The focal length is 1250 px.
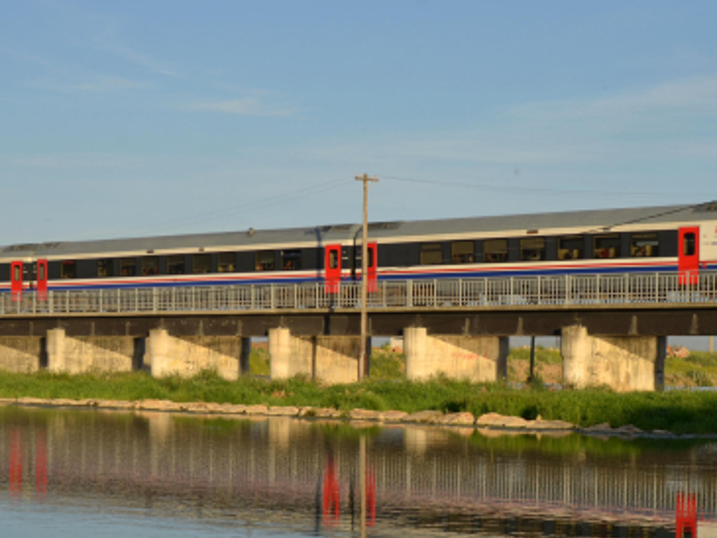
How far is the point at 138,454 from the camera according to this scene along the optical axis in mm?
33351

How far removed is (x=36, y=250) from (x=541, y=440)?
4403cm

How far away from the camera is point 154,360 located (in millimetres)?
65843

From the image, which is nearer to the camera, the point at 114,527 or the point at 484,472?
the point at 114,527

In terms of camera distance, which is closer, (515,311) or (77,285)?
(515,311)

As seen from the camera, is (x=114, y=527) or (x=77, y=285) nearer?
(x=114, y=527)

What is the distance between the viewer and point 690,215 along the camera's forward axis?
162 feet

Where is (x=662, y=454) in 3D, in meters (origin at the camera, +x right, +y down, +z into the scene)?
(8.18, 4.99, 33.41)

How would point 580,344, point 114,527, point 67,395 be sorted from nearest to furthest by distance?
point 114,527
point 580,344
point 67,395

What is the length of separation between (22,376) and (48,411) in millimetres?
14149

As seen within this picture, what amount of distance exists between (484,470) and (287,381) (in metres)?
29.3

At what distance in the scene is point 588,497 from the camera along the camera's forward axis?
78.4 ft

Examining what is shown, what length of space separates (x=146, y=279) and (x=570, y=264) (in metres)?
25.9

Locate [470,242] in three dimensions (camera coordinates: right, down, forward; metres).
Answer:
(5.02, -1.19, 56.05)

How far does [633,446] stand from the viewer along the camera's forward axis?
119 ft

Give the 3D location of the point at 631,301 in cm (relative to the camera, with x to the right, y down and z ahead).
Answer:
(1097, 130, 5007)

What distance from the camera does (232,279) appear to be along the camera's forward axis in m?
64.8

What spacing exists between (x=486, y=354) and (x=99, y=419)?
1815 cm

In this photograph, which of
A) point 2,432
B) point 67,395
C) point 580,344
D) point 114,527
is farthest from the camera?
point 67,395

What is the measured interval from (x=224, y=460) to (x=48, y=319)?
138 feet

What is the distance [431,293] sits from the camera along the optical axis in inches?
2252

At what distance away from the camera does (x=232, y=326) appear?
208ft

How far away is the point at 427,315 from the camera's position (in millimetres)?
56258
